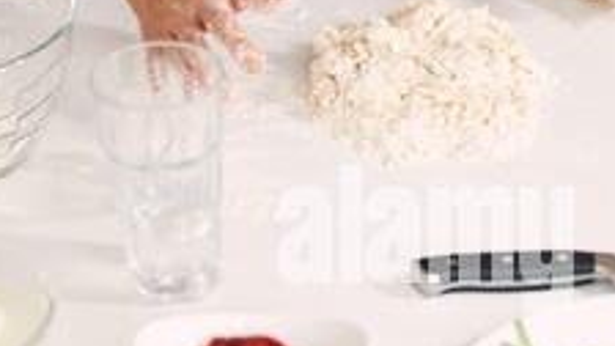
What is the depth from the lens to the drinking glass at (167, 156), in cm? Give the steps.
Edges: (161, 42), (161, 299)
Physical size across the line of sight ≈ 20.3 cm
Apparent size = 299 − 42 = 257 px
Focal length ≈ 1360 px
Distance from the camera = focal length × physical size ÷ apparent size = 1360 × 20.3 ÷ 257 = 107.4 cm
